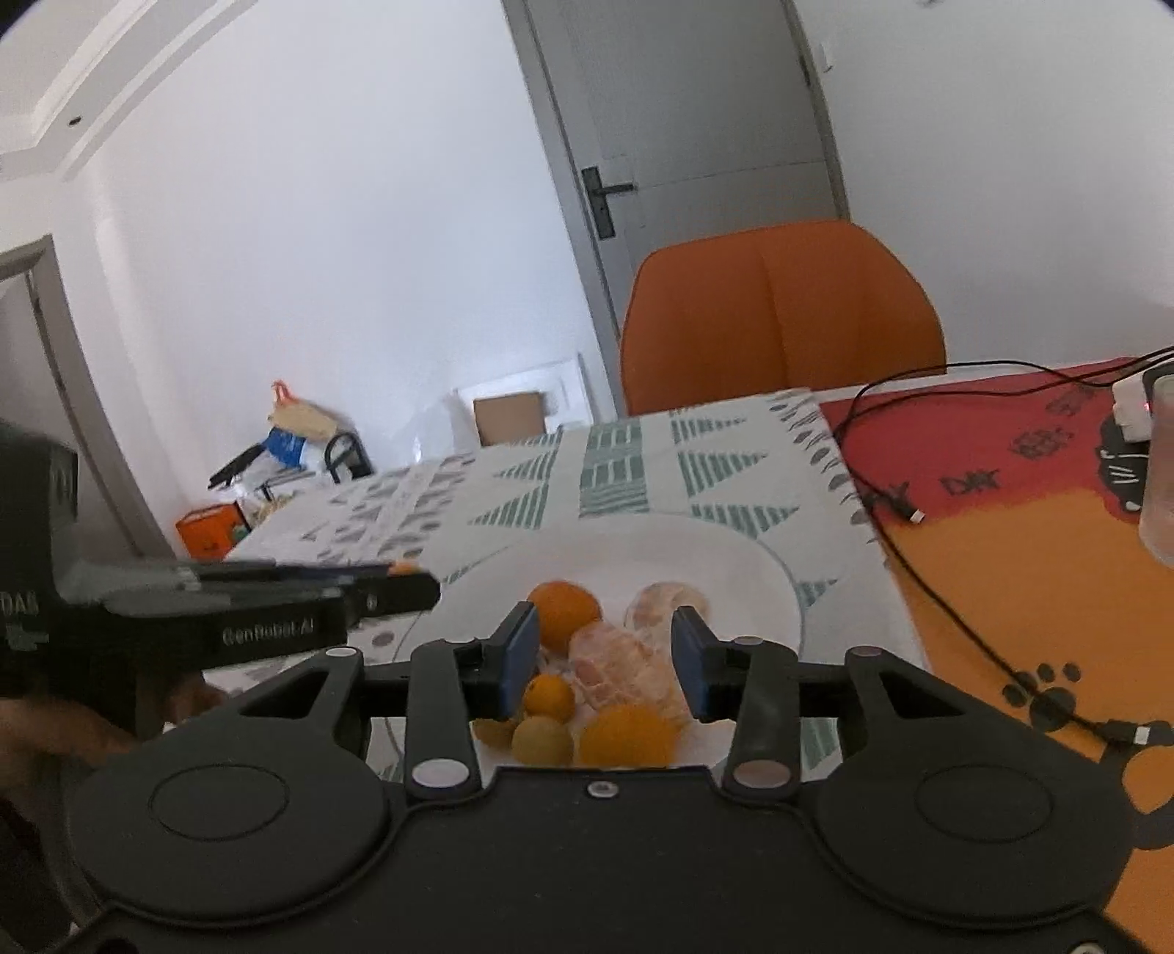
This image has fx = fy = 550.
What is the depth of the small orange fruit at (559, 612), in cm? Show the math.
True size: about 3.3 cm
Endpoints: (534, 588), (578, 630)
Size in pixels = sqrt((578 - 534)^2 + (630 - 588)^2) = 61 px
Depth = focal length * true size / size in pixels = 550 * 3.3 / 61 = 29.8 cm
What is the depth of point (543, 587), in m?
0.293
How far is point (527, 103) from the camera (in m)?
1.411
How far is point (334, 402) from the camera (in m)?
1.952
